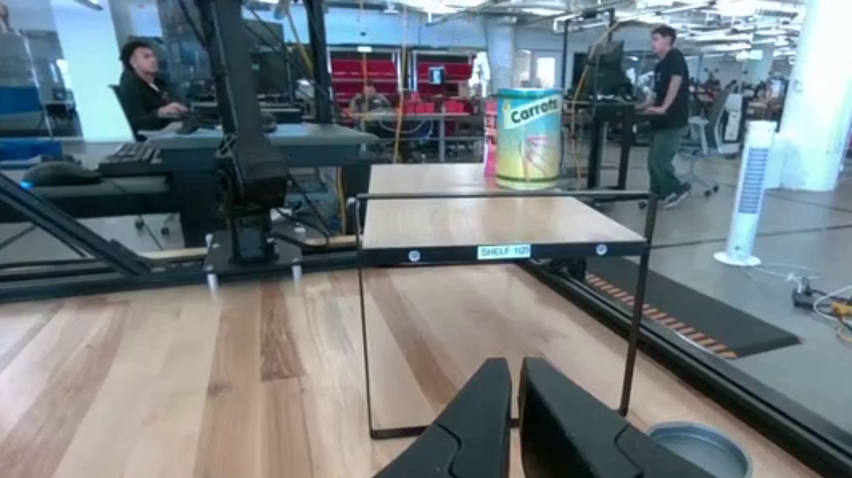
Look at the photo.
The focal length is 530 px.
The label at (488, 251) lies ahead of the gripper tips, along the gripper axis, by 24.1 centimeters.
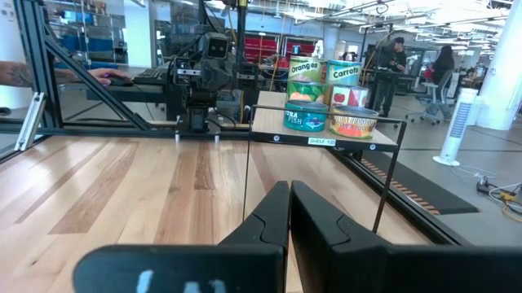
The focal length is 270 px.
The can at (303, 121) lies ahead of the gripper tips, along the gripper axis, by 26.0 centimeters.
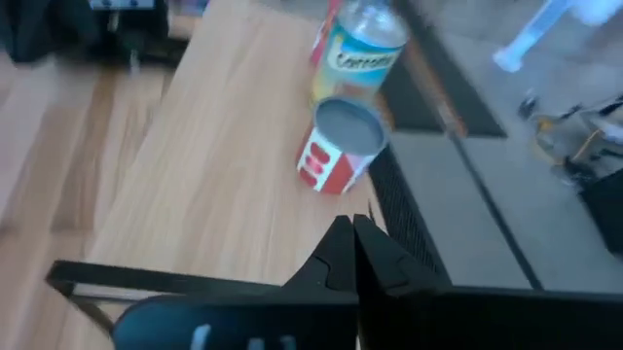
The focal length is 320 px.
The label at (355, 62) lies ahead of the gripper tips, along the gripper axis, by 19.7 centimeters.
